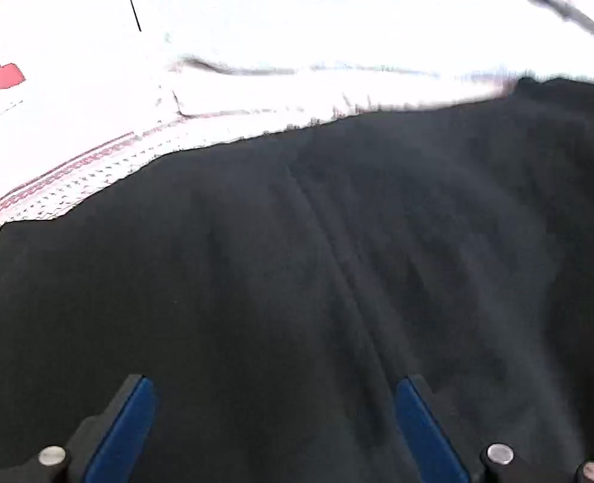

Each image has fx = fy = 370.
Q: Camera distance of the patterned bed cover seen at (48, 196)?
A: ~37.1 cm
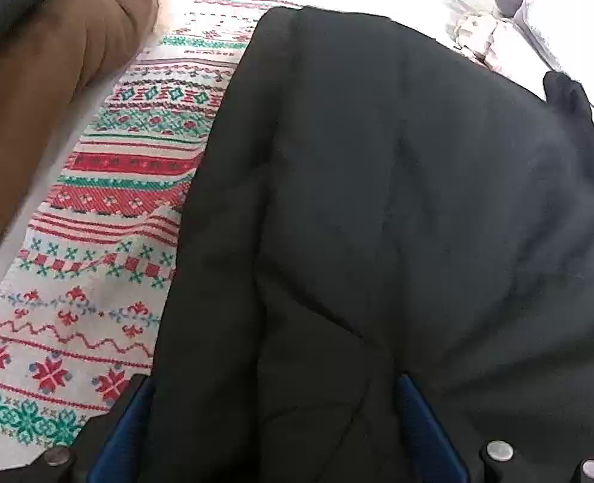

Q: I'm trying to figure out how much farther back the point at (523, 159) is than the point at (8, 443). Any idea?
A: ~7.3 cm
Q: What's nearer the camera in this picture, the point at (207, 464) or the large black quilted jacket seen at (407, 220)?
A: the point at (207, 464)
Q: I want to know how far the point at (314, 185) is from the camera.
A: ~12.6 cm
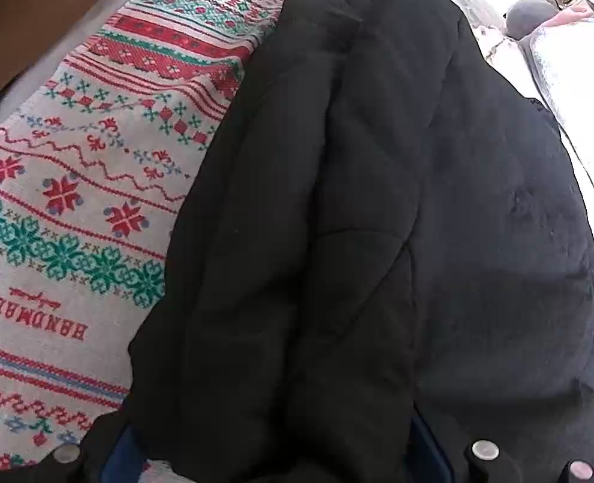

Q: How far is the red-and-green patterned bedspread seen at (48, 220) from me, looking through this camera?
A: ~11.3 cm
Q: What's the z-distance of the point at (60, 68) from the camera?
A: ~13.4 cm
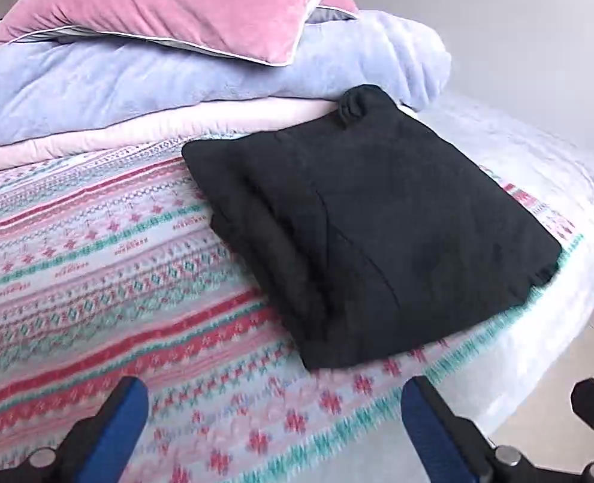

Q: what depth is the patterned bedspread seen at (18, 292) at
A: ~29.3 cm
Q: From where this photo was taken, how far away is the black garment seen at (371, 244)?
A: ~24.7 cm
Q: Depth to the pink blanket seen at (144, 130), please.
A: ~57.9 cm
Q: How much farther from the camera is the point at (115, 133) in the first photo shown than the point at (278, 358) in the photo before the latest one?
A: 36.5 cm
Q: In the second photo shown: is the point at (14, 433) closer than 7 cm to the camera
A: no
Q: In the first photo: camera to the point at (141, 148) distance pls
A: ~40.4 cm
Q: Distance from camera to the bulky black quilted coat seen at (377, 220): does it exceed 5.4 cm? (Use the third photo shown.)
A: yes
